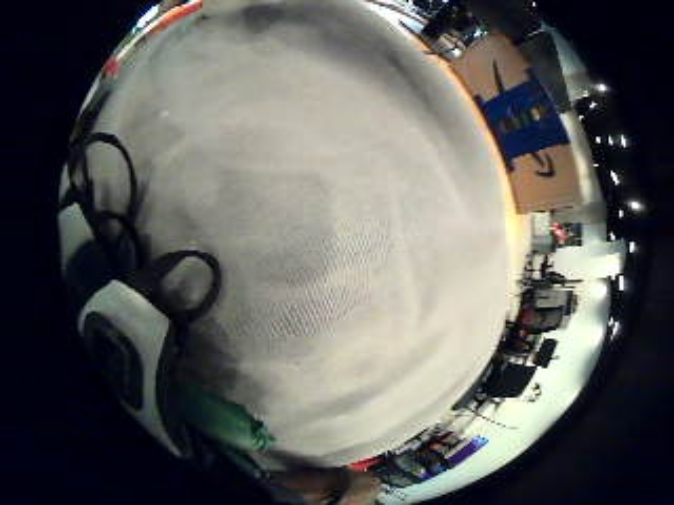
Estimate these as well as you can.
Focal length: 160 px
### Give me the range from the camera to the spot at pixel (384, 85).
approximately 2.6 in

